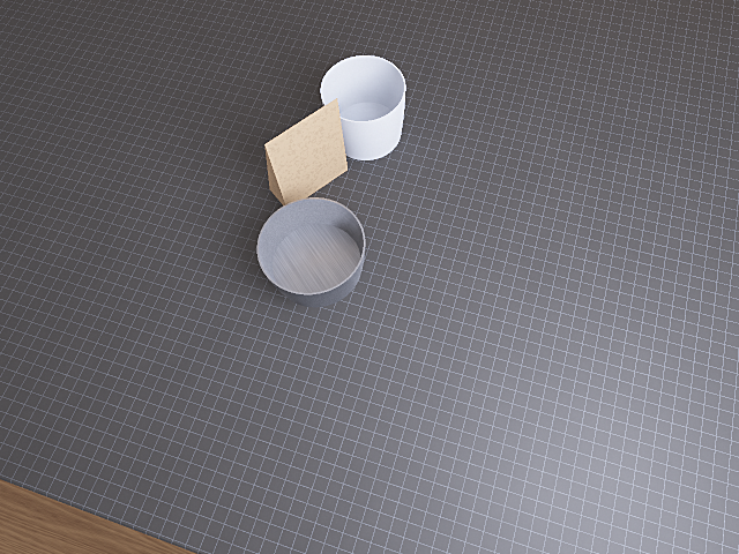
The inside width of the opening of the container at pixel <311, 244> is 11.5cm.
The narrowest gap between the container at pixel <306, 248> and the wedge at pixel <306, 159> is 2.6cm.
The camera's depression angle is 66 degrees.
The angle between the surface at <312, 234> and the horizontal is 0 degrees.
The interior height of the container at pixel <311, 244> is 4.8cm.
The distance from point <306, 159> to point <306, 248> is 10.3cm.
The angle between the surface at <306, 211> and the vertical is 7 degrees.
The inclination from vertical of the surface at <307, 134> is 0 degrees.
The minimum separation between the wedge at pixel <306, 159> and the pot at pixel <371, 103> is 0.6cm.
